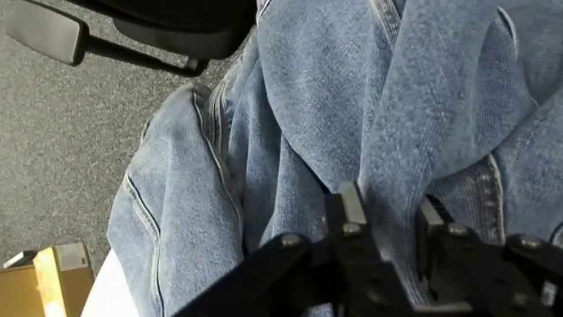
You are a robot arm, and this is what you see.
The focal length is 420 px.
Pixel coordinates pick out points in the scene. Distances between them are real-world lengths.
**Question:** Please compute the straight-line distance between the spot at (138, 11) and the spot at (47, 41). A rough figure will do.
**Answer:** Looks like 23 cm.

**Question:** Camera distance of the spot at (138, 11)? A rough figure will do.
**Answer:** I'd estimate 61 cm.

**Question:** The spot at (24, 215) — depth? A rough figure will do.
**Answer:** 215 cm.

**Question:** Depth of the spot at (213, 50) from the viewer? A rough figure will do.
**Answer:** I'd estimate 87 cm.

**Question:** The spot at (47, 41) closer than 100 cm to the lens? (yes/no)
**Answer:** Yes

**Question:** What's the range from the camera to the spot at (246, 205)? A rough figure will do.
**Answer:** I'd estimate 36 cm.

